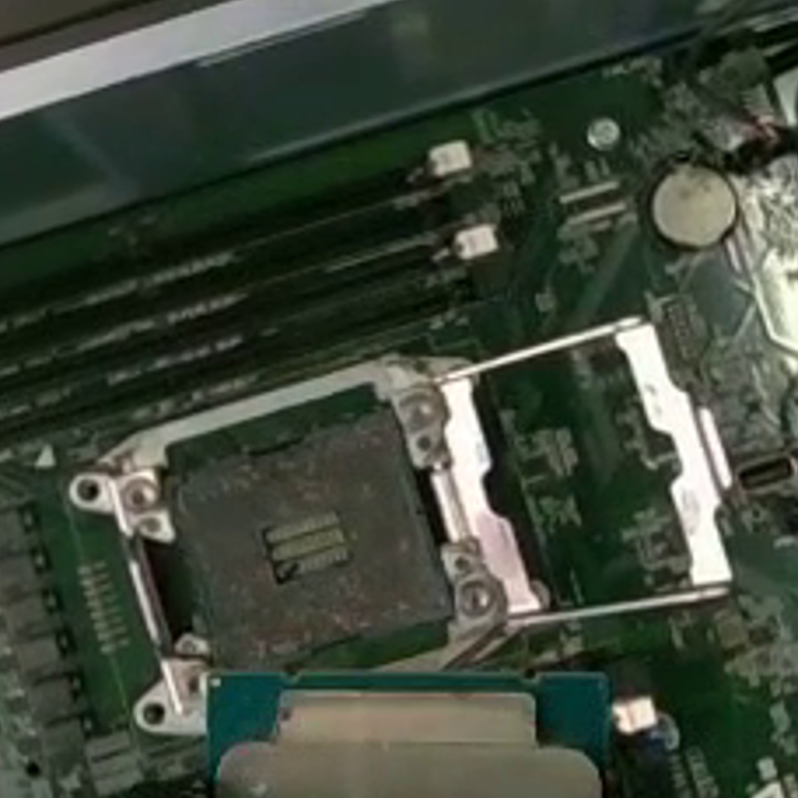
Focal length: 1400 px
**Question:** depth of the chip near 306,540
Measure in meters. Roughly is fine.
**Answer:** 0.33 meters

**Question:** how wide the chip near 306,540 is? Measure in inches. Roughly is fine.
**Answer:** 2 inches

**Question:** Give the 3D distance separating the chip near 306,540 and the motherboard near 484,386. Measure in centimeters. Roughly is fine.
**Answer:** 6 centimeters

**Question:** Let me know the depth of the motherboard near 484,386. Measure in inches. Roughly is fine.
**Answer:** 13 inches

